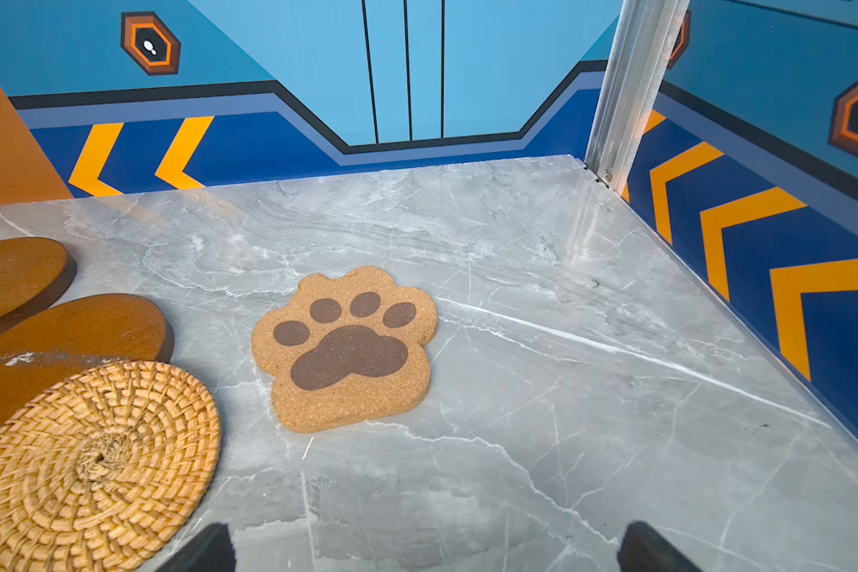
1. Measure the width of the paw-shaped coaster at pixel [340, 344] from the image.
10.9 cm
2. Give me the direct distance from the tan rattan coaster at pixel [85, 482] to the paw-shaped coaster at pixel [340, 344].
13.4 cm
